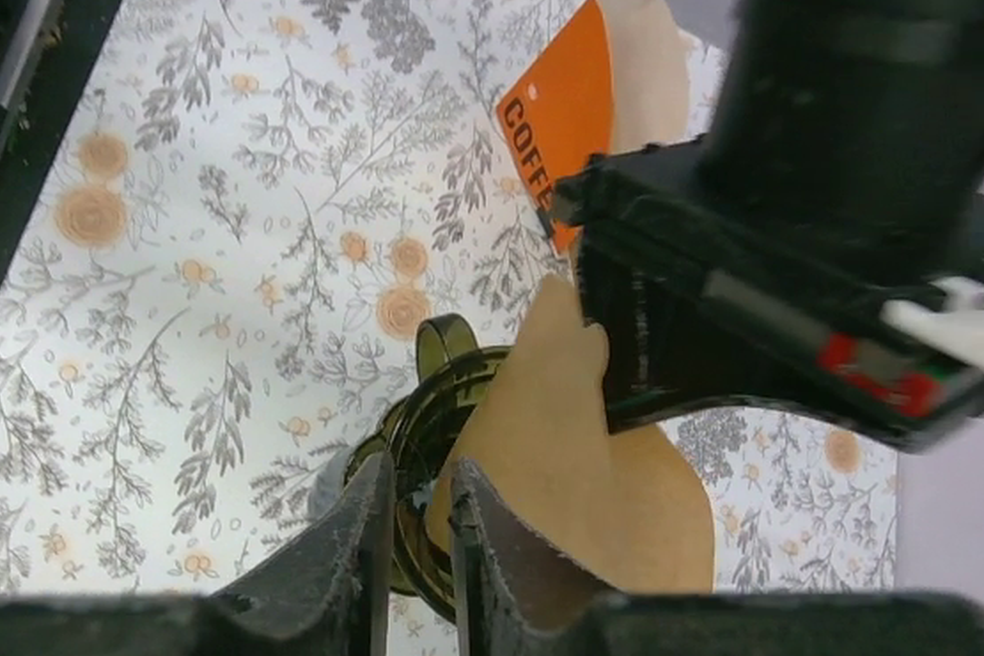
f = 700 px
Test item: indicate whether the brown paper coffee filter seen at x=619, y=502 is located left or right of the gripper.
right
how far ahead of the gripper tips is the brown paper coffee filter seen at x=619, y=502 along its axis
around 1.5 inches
